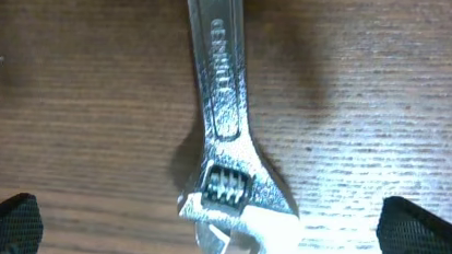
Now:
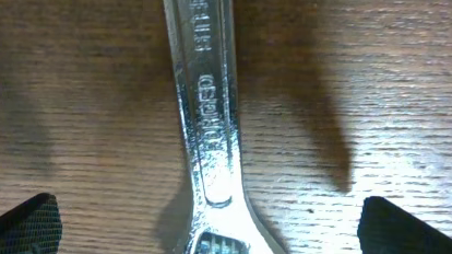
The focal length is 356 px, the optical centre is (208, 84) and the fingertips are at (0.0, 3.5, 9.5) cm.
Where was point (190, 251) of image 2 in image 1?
[201, 181]
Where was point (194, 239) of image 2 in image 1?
[205, 171]
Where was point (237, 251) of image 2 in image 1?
[243, 182]
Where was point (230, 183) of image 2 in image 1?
[238, 119]
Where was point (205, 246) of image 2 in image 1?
[215, 179]
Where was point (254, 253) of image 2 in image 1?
[259, 184]
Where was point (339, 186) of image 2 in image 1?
[334, 125]
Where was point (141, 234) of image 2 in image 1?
[157, 172]
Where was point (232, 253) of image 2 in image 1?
[238, 185]
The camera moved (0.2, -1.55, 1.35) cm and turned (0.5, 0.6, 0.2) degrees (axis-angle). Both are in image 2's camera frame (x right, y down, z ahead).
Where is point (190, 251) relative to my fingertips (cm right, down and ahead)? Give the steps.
Same point in image 1: (201, 181)
Lens distortion: small
Corrected for the turn = (201, 181) rotated by (-0.5, -0.6, -0.2) degrees = (198, 184)
Shift in y = 184 - 251 = -67 px
Pixels from centre = 184 - 84 = 100 px
Depth = (focal length * move down - pixels from centre * move ahead) / shift = (356 * (-1.55) - 100 * 1.35) / (-67) = (-551.8 - 135) / (-67) = -686.8 / (-67) = 10.3 cm
Right of the camera = (x - centre x) * depth / focal length = (190 - 208) * 10.3 / 356 = -0.5 cm
Down from the camera = (y - centre y) * depth / focal length = (251 - 84) * 10.3 / 356 = 4.8 cm
From the fingertips = (right, down, depth) - fingertips = (-0.5, 4.8, 10.3) - (0.0, 3.5, 9.5) = (-0.5, 1.3, 0.8) cm
Is that point where the fingertips would close? maybe
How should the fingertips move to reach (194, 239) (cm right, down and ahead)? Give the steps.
Same point in image 1: (205, 171)
Lens distortion: small
Corrected for the turn = (205, 171) rotated by (-0.5, -0.6, -0.2) degrees = (202, 174)
Shift in y = 174 - 239 = -65 px
Pixels from centre = 174 - 84 = 90 px
Depth = (focal length * move down - pixels from centre * move ahead) / shift = (356 * (-1.55) - 90 * 1.35) / (-65) = (-551.8 - 121.5) / (-65) = -673.3 / (-65) = 10.4 cm
Right of the camera = (x - centre x) * depth / focal length = (194 - 208) * 10.4 / 356 = -0.4 cm
Down from the camera = (y - centre y) * depth / focal length = (239 - 84) * 10.4 / 356 = 4.5 cm
From the fingertips = (right, down, depth) - fingertips = (-0.4, 4.5, 10.4) - (0.0, 3.5, 9.5) = (-0.4, 1.0, 0.9) cm
Is that point where the fingertips would close? maybe
